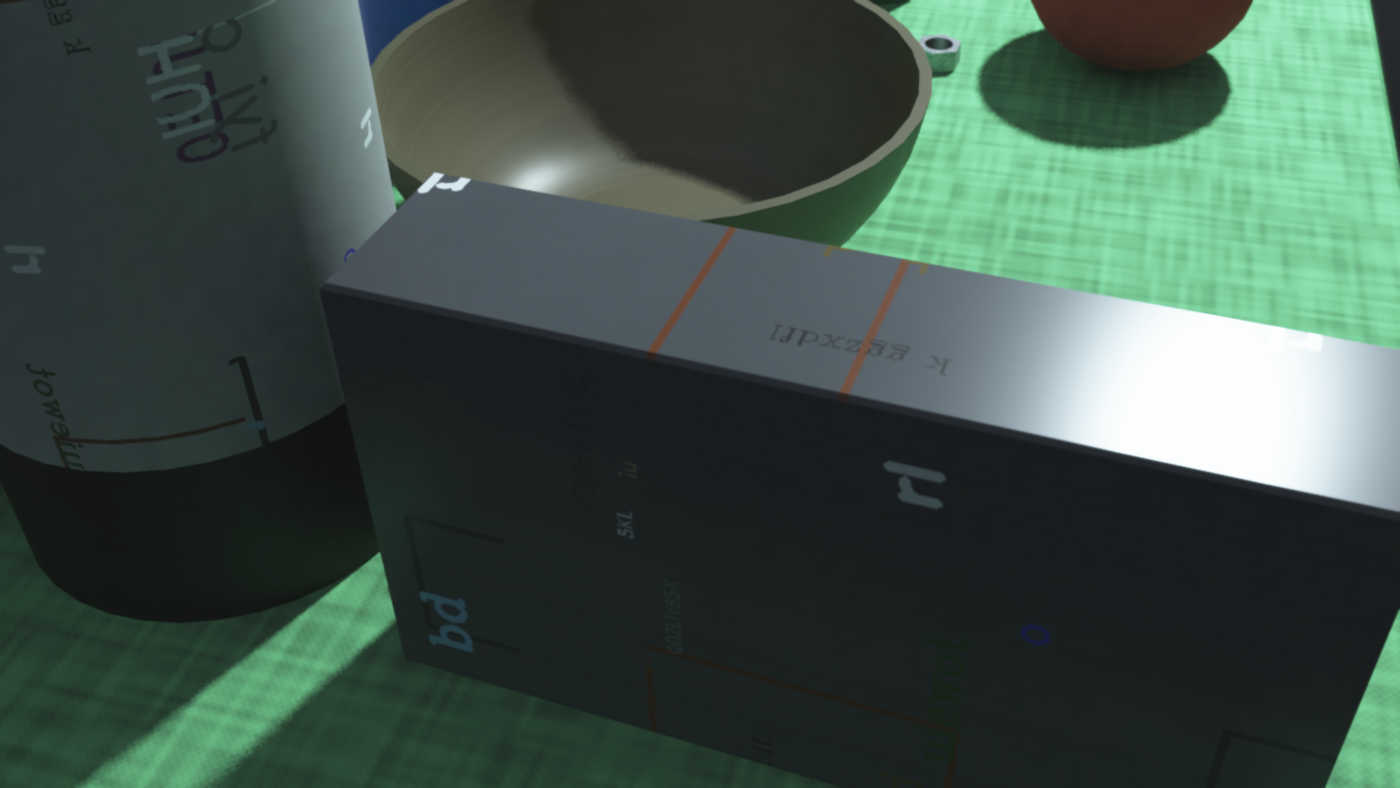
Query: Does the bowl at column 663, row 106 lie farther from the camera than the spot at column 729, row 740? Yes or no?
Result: yes
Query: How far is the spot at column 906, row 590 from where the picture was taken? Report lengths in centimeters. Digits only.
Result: 21.4
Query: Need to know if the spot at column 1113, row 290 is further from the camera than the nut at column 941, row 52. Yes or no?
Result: no
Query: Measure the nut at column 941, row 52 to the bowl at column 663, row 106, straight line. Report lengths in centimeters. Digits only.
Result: 9.8
